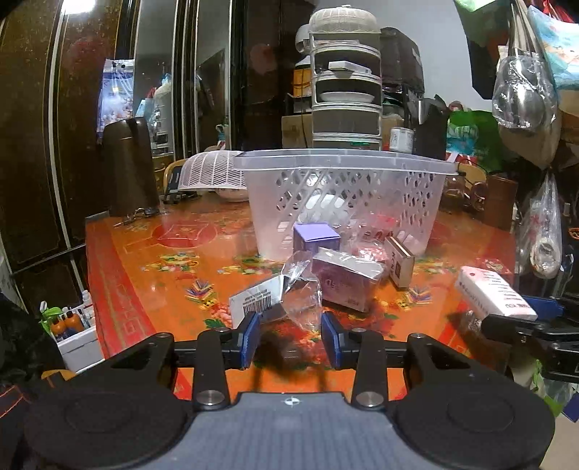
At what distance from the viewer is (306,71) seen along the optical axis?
1.346 m

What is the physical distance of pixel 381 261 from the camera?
0.271 metres

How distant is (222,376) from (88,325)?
113.4 cm

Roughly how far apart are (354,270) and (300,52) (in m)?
1.735

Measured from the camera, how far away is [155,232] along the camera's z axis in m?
0.467

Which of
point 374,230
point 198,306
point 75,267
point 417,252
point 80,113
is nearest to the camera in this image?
point 198,306

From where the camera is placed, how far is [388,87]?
3.420 feet

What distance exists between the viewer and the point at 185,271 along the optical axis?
322 millimetres

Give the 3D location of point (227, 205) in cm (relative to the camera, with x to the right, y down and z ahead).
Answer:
(-14.8, -11.8, 61.8)

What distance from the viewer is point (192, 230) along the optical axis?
18.36 inches

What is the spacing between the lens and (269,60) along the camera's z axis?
129.8cm

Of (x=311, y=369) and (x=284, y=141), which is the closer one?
(x=311, y=369)

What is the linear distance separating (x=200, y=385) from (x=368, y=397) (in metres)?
0.045

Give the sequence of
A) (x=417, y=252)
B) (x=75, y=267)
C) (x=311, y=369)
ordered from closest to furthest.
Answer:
(x=311, y=369) → (x=417, y=252) → (x=75, y=267)

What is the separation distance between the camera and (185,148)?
3.888 ft

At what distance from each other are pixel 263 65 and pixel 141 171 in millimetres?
1145

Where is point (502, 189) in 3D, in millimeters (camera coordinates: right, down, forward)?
(469, -146, 443)

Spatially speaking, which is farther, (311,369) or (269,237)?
(269,237)

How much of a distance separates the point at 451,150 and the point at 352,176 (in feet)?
3.464

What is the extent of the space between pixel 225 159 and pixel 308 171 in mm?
338

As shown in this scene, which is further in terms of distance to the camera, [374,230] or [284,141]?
[284,141]

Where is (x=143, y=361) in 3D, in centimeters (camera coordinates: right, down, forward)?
(-5.3, 3.8, 8.1)

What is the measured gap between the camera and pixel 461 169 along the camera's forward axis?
959 millimetres
